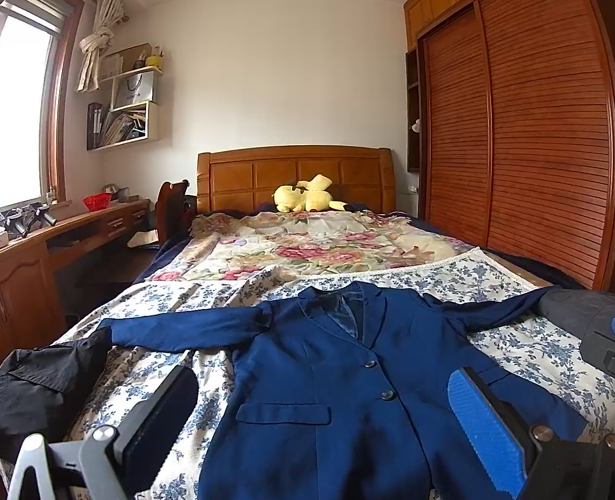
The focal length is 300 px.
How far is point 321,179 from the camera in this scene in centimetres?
199.1

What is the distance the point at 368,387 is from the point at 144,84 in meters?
2.307

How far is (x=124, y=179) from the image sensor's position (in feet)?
6.649

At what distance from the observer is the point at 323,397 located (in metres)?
0.404

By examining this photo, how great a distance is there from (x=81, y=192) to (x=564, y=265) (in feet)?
8.905

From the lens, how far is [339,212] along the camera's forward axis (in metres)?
1.895

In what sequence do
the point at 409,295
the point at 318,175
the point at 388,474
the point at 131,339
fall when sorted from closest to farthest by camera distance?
the point at 388,474 → the point at 131,339 → the point at 409,295 → the point at 318,175

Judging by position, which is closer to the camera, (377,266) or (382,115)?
(377,266)

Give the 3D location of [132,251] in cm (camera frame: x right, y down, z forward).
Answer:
(-106.0, -1.8, 158.3)

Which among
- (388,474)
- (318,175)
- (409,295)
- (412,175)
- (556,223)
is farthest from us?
(412,175)

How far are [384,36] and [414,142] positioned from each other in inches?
38.72

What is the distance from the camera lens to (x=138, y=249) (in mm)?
1597

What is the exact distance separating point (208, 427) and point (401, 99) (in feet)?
8.120

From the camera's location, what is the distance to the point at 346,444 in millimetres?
300

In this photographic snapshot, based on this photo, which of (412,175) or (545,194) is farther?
(412,175)

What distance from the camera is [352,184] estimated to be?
214.9cm

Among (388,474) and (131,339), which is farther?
(131,339)

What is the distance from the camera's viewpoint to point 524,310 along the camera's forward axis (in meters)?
0.610

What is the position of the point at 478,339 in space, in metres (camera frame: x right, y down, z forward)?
(0.375, 0.188, 0.554)

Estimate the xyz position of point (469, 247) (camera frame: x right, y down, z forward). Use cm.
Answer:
(63.7, -2.3, 105.9)

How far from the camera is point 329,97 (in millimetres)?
2074

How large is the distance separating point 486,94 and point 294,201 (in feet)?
4.324

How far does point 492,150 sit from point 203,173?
1844 millimetres
